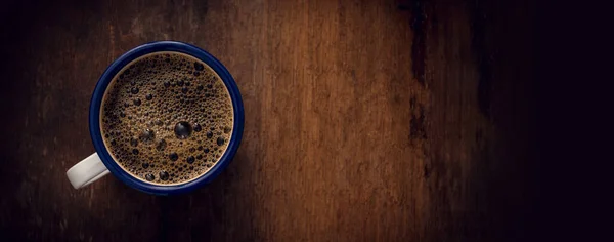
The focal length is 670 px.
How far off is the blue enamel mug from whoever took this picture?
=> 36.9 centimeters or so.
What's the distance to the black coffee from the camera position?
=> The black coffee sits about 39.4 centimeters away.
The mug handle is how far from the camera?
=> Estimated at 36.8 centimeters.
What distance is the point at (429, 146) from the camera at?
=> About 42.7 centimeters from the camera.
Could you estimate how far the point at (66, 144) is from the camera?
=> I'd say 41.2 centimeters.
